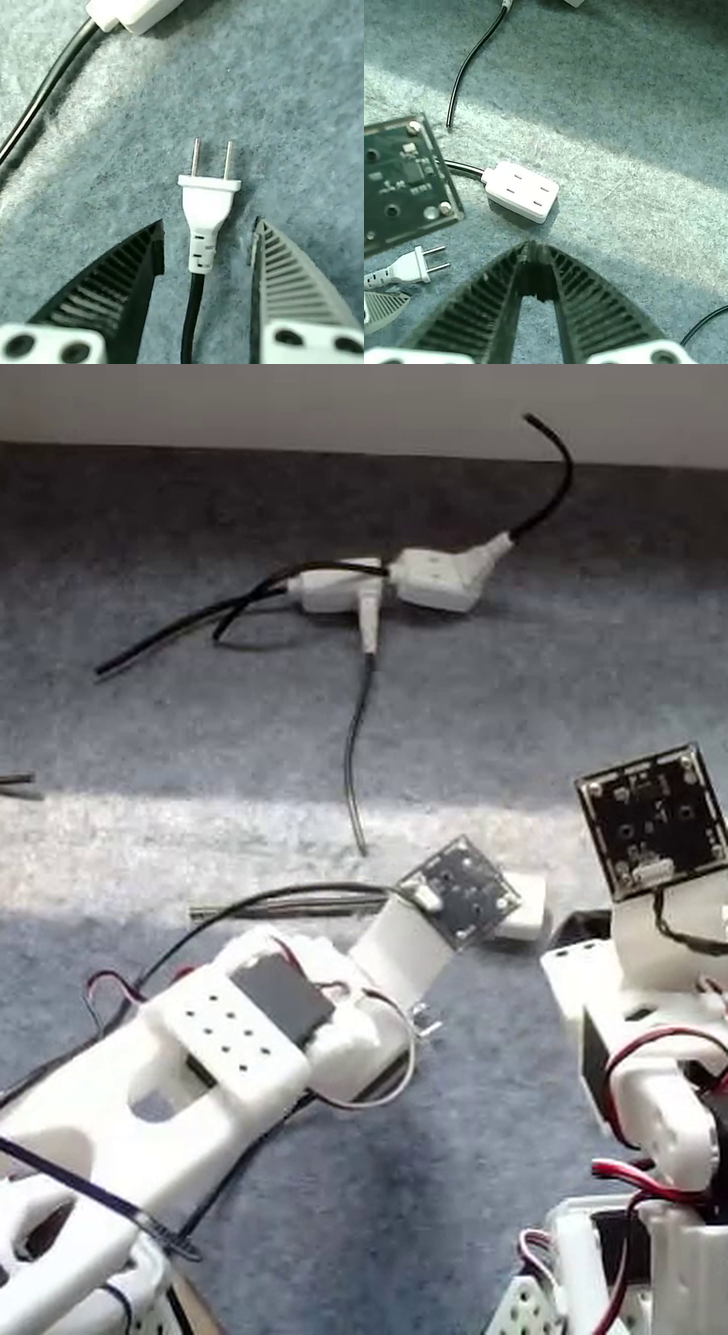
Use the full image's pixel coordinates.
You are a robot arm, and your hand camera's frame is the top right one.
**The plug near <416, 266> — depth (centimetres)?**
23.1 centimetres or so.

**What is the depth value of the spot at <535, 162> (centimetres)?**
Estimated at 27.2 centimetres.

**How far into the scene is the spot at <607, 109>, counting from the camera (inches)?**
11.7 inches.

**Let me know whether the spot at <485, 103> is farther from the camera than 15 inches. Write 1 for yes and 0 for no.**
0

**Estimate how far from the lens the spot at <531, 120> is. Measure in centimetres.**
Maybe 28.3 centimetres.

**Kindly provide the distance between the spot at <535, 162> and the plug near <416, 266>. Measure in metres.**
Straight line: 0.113 metres.

